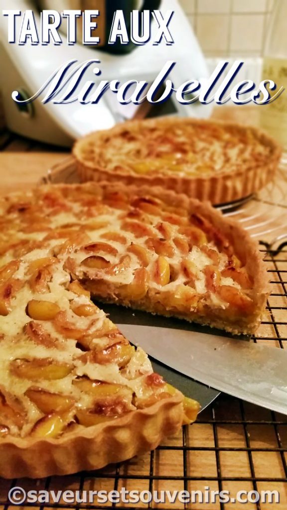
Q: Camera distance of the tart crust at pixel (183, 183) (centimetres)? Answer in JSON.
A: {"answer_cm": 84.2}
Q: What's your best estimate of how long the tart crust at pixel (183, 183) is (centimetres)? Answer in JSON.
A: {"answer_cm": 25.3}
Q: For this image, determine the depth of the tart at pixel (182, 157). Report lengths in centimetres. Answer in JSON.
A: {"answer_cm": 90.3}
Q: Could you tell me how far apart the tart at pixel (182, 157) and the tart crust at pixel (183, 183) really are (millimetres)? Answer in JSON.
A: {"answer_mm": 73}
